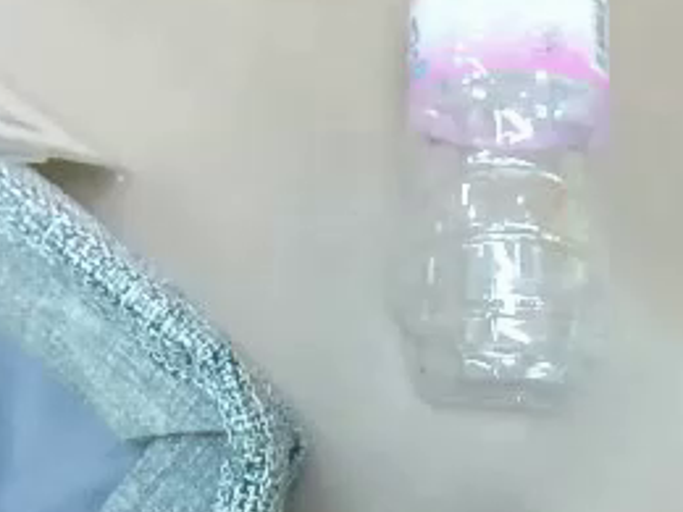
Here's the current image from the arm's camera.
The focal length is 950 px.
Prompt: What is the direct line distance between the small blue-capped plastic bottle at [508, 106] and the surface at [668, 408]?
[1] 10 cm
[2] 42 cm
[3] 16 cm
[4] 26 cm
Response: 1

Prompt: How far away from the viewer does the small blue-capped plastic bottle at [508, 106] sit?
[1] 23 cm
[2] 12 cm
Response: 1

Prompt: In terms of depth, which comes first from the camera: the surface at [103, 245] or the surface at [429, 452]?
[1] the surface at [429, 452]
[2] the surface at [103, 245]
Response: 2

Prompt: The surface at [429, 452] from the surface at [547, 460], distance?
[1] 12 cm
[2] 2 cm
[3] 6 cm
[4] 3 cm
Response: 4

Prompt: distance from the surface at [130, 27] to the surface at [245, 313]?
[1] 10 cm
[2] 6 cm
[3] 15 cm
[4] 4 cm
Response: 1

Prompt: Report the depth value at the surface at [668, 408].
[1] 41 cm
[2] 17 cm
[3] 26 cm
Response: 3

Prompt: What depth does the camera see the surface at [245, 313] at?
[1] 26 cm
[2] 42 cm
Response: 1

